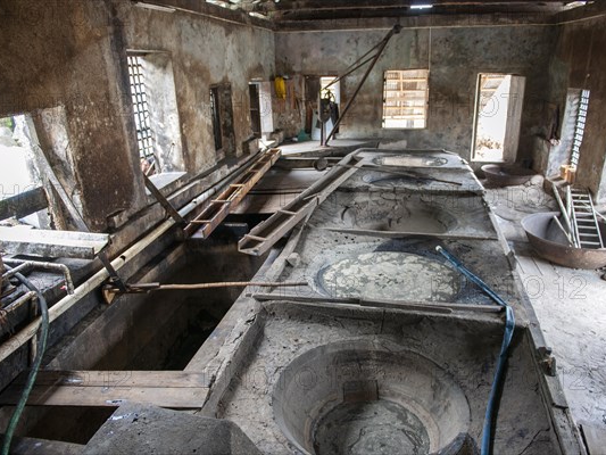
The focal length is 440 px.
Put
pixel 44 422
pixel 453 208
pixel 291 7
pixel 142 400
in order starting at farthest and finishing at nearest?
pixel 291 7, pixel 453 208, pixel 44 422, pixel 142 400

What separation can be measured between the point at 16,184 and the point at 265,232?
3112 mm

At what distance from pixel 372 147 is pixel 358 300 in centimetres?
940

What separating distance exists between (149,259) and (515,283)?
16.1 feet

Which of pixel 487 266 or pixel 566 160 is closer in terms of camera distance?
pixel 487 266

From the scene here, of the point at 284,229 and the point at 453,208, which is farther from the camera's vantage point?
the point at 453,208

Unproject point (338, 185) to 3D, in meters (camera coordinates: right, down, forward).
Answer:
(0.70, -0.82, 8.70)

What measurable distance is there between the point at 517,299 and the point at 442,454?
2.07 meters

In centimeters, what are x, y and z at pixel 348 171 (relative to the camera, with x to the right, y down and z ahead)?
(101, -124, 974)

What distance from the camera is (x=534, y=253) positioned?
9.28 m

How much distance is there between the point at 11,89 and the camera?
4312mm

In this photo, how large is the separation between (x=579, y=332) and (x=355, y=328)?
4.29 metres

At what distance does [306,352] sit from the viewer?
4.32 meters

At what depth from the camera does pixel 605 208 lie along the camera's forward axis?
373 inches

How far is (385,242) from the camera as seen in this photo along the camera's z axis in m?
6.60

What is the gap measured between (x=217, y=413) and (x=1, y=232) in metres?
3.13

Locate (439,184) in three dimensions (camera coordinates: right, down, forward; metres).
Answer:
(2.76, -0.86, 8.87)

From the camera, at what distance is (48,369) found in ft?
13.8

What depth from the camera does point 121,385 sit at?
375cm

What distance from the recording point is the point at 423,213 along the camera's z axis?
8.33m

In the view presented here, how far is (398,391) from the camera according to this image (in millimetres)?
4549

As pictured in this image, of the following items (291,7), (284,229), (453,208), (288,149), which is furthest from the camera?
(288,149)

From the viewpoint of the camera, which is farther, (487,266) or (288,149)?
(288,149)
